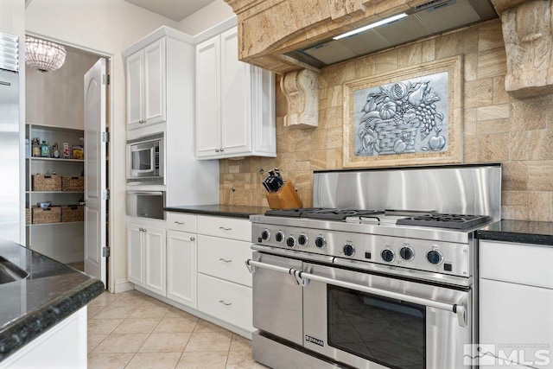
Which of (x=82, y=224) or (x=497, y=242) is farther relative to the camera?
(x=82, y=224)

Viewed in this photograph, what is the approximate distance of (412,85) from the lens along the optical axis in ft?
7.21

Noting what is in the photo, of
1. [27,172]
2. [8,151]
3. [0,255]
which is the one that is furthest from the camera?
[27,172]

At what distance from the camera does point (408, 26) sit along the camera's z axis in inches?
77.6

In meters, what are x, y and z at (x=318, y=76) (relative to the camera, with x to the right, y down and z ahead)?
(0.32, -0.83, 2.69)

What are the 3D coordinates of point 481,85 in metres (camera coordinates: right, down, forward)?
(1.15, -0.55, 1.97)

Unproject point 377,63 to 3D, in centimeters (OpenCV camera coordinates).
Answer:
(68, -81, 237)

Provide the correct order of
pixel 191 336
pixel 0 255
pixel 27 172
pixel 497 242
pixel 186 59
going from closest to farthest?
pixel 0 255 < pixel 497 242 < pixel 191 336 < pixel 186 59 < pixel 27 172

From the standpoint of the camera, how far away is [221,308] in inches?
101

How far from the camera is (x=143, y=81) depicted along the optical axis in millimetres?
3428

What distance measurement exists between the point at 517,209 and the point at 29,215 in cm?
506

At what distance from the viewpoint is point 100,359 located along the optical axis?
224 centimetres

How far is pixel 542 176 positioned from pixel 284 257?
1.41 metres

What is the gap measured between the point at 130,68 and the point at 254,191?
1849mm

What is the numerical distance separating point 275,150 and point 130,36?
218 cm

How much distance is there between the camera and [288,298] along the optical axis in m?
2.05

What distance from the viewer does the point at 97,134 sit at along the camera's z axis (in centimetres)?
361

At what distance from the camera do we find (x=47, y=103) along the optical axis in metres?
4.73

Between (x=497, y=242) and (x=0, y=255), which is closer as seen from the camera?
(x=0, y=255)

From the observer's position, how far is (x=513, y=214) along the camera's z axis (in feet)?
6.07

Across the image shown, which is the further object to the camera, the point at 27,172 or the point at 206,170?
the point at 27,172

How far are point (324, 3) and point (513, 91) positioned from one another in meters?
1.05

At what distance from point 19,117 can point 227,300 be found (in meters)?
1.76
